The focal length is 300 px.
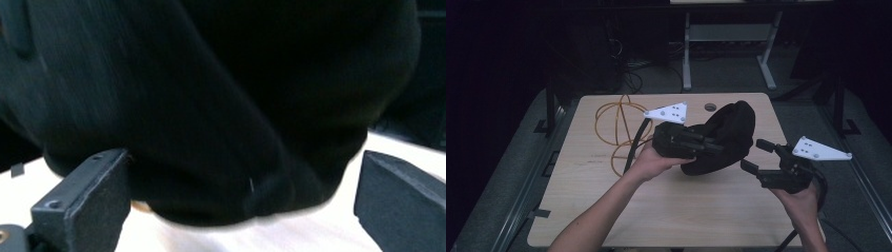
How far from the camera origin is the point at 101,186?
0.074 metres

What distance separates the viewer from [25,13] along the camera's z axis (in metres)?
0.105

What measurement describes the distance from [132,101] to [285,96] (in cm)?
6.5

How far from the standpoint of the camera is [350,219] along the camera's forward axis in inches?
14.42

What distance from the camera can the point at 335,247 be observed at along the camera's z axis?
0.331 m

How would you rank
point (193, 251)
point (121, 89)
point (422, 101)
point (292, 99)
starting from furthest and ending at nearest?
point (422, 101) > point (193, 251) > point (292, 99) > point (121, 89)

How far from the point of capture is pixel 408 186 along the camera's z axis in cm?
7.6

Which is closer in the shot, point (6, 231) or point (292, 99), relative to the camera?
point (6, 231)

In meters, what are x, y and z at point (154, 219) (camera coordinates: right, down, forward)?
(-0.092, 0.127, 0.397)

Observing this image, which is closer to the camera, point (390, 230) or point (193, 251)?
point (390, 230)

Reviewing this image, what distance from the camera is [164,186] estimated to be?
0.433 feet

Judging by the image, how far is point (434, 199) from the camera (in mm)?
68

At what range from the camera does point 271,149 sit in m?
0.125

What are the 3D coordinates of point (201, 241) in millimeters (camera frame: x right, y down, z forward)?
(-26, 140, 355)

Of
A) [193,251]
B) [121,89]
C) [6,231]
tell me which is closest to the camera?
[6,231]

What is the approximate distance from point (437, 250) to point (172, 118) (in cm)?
8.4

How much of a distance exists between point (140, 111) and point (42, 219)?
5.3 cm

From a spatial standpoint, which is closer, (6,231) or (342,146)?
(6,231)

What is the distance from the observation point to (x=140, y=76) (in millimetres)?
102

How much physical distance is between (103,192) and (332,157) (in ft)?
0.385

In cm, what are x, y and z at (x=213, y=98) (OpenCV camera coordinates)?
(-0.3, -1.0, 10.9)

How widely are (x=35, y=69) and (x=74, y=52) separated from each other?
20mm

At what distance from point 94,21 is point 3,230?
6.8cm
